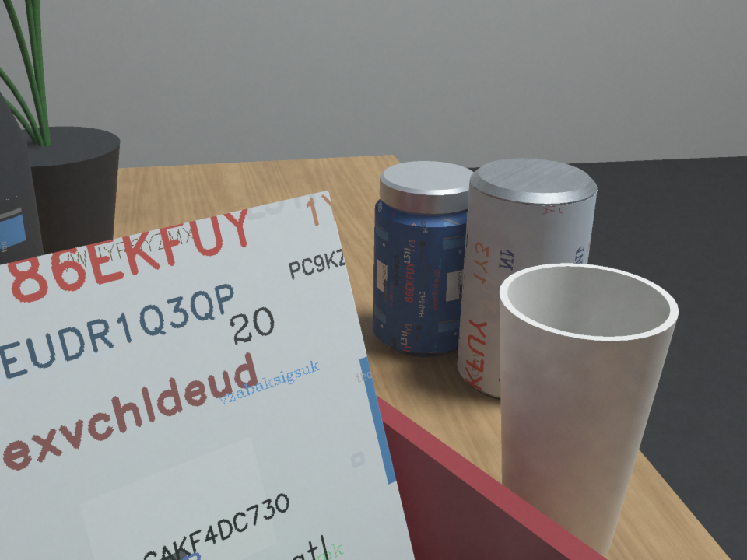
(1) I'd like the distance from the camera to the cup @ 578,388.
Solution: Approximately 32.9 cm.
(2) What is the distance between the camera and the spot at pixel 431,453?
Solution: Around 32.1 cm.
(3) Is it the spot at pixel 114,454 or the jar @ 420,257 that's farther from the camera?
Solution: I think the jar @ 420,257.
